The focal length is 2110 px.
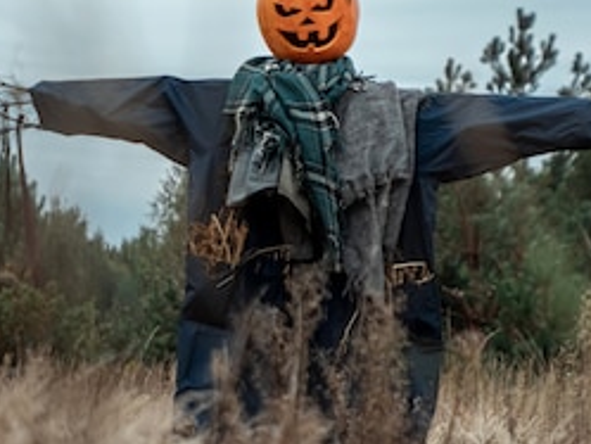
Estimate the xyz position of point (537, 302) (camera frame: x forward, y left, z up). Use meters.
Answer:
(15.28, -1.75, -0.58)

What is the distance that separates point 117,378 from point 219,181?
287cm

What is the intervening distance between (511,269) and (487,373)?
2158mm

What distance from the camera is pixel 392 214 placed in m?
8.91

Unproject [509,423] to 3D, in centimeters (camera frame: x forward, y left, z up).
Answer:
(951, -96, -91)

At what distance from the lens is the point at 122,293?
14513mm

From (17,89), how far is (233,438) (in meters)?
2.95

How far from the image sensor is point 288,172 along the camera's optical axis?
28.4 ft

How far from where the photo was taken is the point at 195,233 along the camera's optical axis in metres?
8.92

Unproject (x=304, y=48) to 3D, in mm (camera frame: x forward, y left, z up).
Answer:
(9111, -41, 746)

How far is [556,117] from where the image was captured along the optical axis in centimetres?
886

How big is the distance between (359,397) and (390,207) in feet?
3.18

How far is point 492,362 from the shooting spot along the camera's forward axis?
13.6 meters

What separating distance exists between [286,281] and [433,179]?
42.5 inches

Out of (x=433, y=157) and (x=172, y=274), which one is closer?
(x=433, y=157)

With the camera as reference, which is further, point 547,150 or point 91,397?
point 547,150

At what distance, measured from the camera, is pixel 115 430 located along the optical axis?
7.10 metres

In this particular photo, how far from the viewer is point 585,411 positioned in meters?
8.41

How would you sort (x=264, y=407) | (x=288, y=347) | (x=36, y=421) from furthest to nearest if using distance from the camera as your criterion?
(x=264, y=407), (x=288, y=347), (x=36, y=421)

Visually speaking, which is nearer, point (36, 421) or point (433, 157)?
point (36, 421)

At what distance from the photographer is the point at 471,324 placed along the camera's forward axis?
51.1 ft

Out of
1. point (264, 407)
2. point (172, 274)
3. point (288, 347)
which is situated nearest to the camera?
point (288, 347)

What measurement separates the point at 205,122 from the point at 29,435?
3165 millimetres
